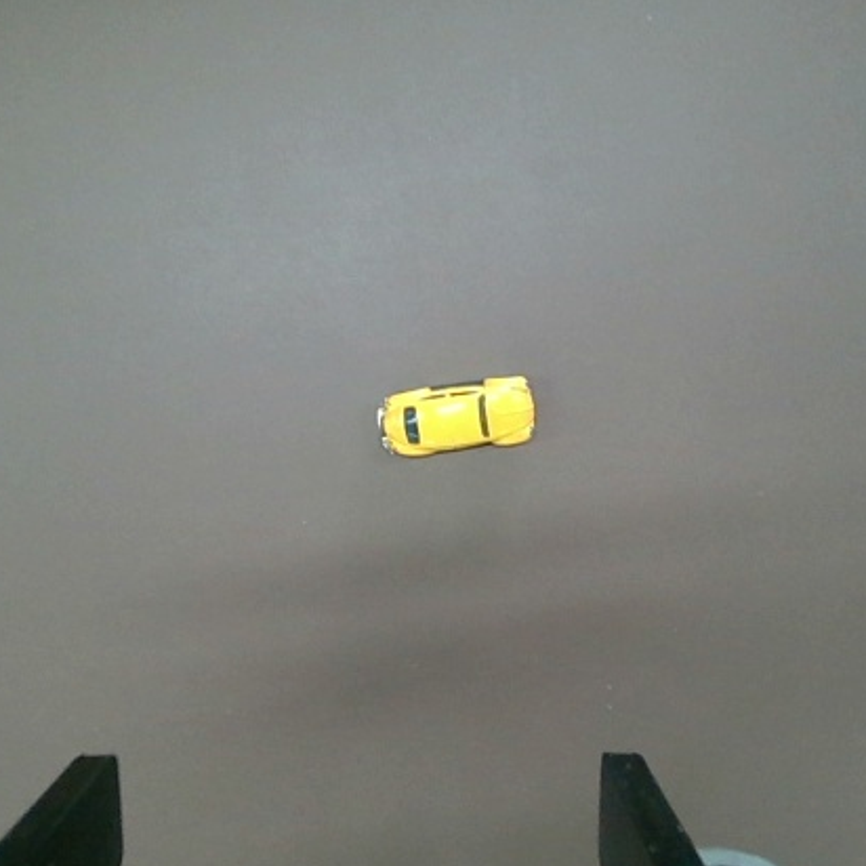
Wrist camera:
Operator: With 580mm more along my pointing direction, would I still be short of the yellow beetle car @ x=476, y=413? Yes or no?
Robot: No
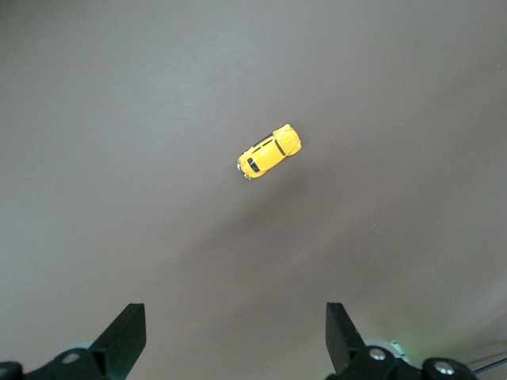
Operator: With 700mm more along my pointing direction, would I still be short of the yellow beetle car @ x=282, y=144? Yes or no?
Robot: No
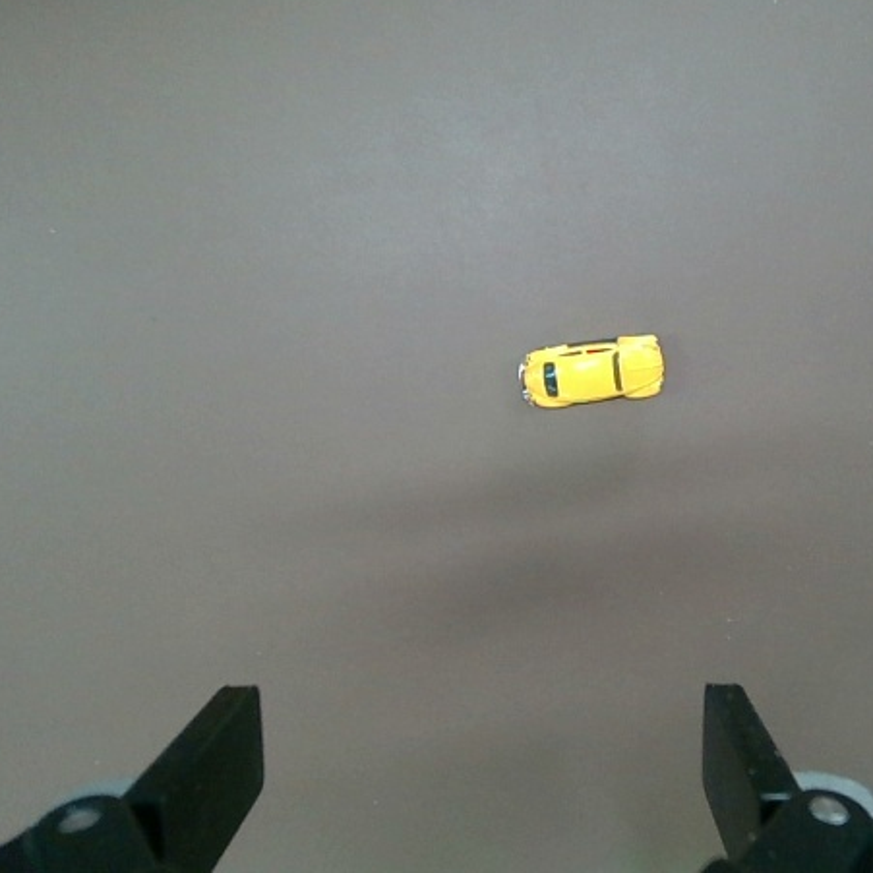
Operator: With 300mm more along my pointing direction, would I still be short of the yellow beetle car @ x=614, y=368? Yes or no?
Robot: Yes
